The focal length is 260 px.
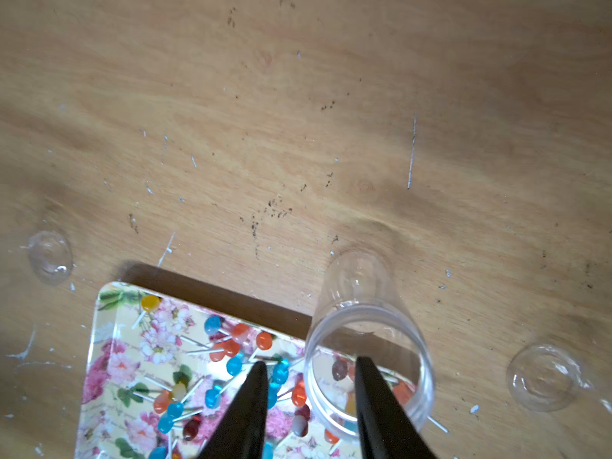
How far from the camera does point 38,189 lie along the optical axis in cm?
25.4

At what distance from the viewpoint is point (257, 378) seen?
0.281ft

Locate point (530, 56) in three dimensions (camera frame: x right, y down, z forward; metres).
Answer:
(0.162, -0.117, 0.184)

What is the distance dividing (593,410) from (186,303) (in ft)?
1.09

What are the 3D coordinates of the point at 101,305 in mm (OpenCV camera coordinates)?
(-189, 65, 237)

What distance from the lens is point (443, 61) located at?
192 millimetres

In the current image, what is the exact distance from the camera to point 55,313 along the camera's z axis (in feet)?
0.87

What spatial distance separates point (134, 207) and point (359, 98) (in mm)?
221

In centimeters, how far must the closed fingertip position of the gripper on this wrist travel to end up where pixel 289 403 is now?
16.5

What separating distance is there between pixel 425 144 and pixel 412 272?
0.311ft

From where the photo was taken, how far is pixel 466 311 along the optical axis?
205 mm

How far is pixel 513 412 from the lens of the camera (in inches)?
8.10

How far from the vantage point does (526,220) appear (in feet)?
0.64

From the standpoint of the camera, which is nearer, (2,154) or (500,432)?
(500,432)

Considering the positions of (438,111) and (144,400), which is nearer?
(438,111)

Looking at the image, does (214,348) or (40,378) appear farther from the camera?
(40,378)

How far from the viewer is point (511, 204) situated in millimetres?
194

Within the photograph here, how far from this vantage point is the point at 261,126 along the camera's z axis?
0.711 feet

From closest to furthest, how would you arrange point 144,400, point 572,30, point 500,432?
point 572,30 < point 500,432 < point 144,400

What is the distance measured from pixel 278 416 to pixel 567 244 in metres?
0.27

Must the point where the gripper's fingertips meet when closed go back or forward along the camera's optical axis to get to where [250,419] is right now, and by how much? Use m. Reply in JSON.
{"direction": "back", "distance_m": 0.020}

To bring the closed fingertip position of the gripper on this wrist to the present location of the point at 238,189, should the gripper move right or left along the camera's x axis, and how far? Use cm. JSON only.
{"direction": "left", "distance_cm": 6.0}

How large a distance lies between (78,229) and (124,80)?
0.14 meters

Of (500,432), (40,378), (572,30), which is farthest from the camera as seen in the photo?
(40,378)

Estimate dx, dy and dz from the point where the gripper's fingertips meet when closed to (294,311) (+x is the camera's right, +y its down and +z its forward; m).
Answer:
(-0.010, 0.017, 0.130)

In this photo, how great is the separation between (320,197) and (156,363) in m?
0.21

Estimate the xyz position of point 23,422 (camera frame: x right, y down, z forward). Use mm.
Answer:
(-310, 196, 283)
